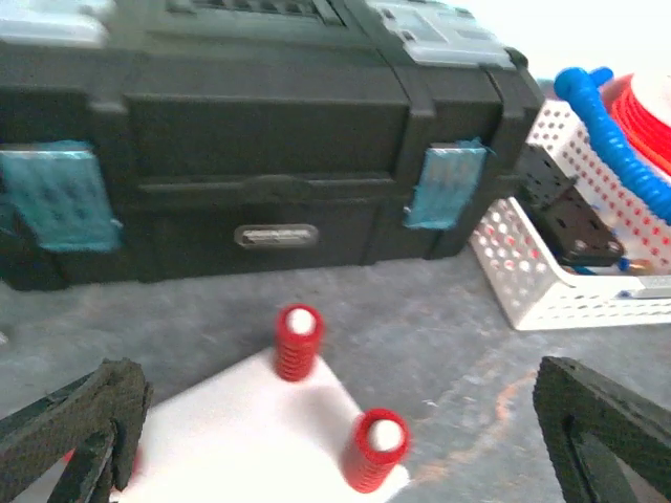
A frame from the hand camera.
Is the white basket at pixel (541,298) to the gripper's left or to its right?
right
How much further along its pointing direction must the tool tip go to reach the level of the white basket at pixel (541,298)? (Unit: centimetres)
~20.3 cm
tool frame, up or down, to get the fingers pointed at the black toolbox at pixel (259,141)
up
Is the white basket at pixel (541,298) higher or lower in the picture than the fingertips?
higher
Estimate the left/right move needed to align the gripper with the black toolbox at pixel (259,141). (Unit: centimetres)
left by 5.6 cm
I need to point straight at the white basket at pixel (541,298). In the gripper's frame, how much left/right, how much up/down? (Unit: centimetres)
right by 15.4 cm, down by 9.6 cm
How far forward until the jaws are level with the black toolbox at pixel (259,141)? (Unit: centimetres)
~19.7 cm
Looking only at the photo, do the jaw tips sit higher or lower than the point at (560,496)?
higher
